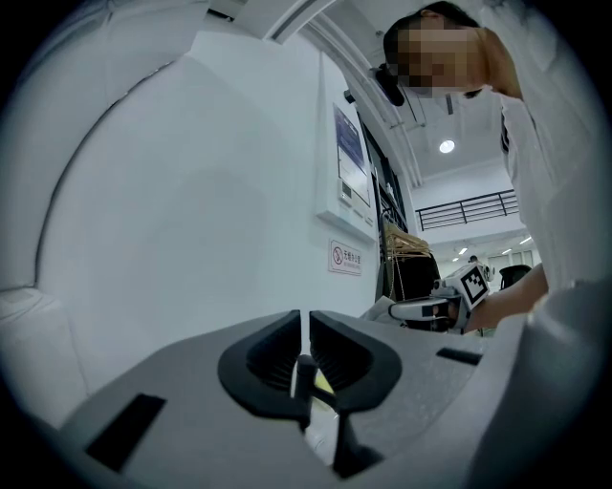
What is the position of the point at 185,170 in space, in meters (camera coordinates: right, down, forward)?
(-0.228, -0.139, 0.218)

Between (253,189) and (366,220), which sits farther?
(366,220)

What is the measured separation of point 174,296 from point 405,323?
0.41 metres

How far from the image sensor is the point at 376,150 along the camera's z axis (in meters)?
3.66

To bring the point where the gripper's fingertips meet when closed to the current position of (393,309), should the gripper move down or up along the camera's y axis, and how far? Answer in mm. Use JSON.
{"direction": "down", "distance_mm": 69}

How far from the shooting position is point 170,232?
195 mm

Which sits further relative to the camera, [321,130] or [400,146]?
[400,146]

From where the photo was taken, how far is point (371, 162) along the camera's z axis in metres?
2.03

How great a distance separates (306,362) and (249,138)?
1.775ft

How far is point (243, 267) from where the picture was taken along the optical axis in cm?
28.4

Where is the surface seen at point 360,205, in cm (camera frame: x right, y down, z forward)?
(26.1, -16.6, 63.1)

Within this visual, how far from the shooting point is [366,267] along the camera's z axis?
0.69 metres

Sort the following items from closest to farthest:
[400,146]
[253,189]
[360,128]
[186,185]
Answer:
[186,185] < [253,189] < [360,128] < [400,146]

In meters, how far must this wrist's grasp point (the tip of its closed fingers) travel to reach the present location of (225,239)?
0.23

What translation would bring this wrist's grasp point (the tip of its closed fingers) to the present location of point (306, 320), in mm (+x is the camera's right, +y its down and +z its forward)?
(1, 171, 270)

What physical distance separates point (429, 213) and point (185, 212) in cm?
674.7

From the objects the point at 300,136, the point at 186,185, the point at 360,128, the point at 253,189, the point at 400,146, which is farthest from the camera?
the point at 400,146

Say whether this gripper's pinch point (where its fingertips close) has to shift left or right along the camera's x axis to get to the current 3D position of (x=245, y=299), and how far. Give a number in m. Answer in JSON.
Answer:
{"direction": "left", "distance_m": 0.128}

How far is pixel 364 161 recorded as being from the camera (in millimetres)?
871

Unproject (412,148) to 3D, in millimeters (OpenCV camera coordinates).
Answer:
(3799, -3256, 3796)

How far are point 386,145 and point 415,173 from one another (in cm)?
225.1

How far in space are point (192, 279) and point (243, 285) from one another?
9.9cm

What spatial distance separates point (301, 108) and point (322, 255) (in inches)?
26.57

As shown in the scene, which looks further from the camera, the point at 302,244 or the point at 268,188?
the point at 302,244

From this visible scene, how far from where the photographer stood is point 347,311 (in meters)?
0.53

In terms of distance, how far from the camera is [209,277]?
9.20 inches

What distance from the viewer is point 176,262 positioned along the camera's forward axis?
197 mm
